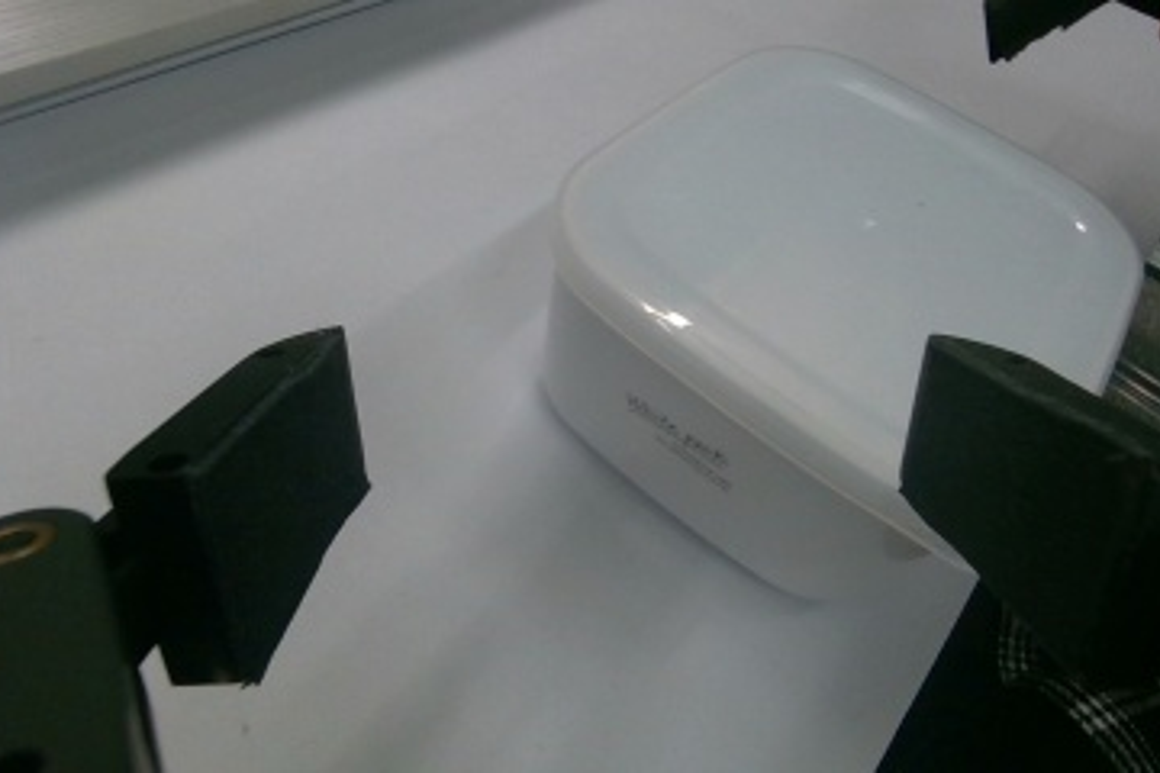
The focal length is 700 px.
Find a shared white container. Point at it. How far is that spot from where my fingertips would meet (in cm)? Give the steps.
Where the fingertips would meet: at (649, 399), depth ≈ 11.2 cm
Shared white container: at (807, 223), depth ≈ 15.7 cm
Ahead = object depth - fingertip depth = 15.7 - 11.2 = 4.5 cm
Right of the fingertips ≈ 4.0 cm
Down from the fingertips ≈ -3.9 cm
Total distance = sqrt(ahead^2 + right^2 + down^2) = sqrt(4.5^2 + 4.0^2 + (-3.9)^2) = 7.2 cm
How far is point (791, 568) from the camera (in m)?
0.163
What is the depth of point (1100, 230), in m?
0.173
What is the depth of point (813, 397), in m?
0.130
